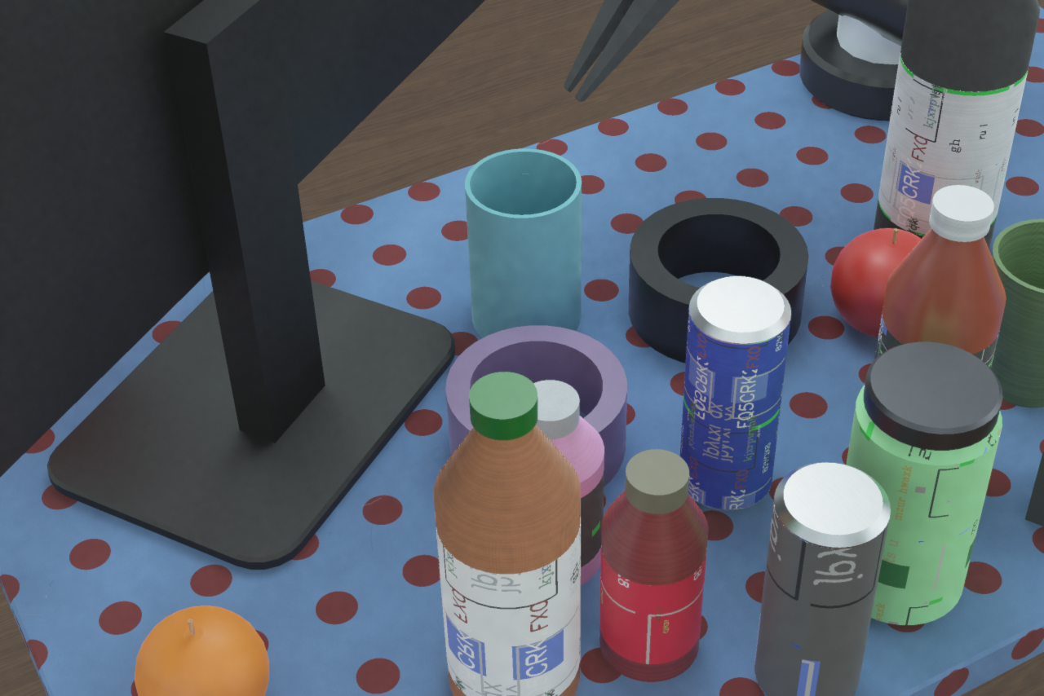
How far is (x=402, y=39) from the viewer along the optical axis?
102.3 centimetres

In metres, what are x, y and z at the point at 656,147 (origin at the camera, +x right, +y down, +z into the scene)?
(0.097, -0.145, 1.202)

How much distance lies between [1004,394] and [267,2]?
1.610 ft

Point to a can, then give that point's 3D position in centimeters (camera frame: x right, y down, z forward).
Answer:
(820,580), at (13.7, 10.7, 76.3)

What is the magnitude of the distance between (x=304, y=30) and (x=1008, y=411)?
1.537 feet

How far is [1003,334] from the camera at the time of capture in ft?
3.173

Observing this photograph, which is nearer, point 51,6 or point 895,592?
point 51,6

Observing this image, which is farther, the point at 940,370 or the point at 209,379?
the point at 209,379

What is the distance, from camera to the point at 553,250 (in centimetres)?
99.3

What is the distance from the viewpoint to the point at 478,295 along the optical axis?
1032 millimetres

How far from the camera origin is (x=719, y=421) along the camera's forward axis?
889mm

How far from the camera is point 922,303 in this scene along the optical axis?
0.852 metres

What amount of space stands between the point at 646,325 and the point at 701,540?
258mm

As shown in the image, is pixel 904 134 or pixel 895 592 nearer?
pixel 895 592

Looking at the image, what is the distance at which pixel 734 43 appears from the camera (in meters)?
2.729

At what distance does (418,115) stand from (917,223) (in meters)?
1.621

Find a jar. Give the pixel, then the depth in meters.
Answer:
(926, 470), 0.792 meters

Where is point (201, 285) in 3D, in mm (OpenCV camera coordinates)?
(-212, -41, 1097)

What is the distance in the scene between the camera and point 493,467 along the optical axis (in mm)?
733
